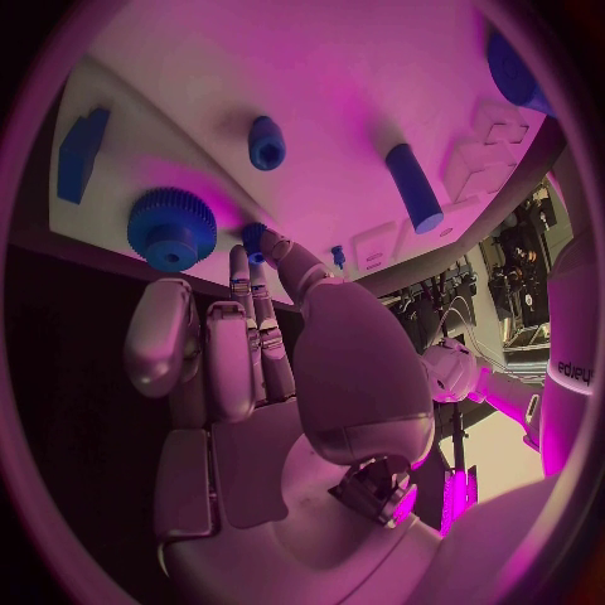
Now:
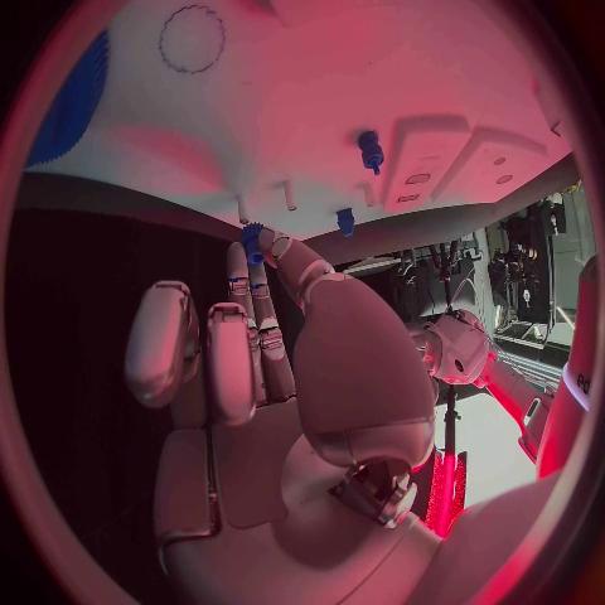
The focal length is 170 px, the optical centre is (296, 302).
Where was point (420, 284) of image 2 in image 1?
[422, 317]
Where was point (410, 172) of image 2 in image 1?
[366, 254]
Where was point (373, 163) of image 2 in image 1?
[337, 262]
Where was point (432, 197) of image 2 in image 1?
[394, 258]
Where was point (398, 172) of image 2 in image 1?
[358, 256]
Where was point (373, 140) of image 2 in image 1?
[337, 248]
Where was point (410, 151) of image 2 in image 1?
[361, 247]
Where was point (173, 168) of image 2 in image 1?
[228, 272]
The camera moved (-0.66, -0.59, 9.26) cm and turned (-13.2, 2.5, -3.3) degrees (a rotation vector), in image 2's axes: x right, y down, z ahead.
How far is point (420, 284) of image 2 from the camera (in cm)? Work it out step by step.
Same point in image 1: (422, 317)
Lens distortion: too large to triangulate
Estimated depth ~ 124.8 cm
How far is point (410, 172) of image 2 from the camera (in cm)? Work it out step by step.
Same point in image 1: (366, 254)
Lens distortion: too large to triangulate
Estimated depth ~ 10.9 cm
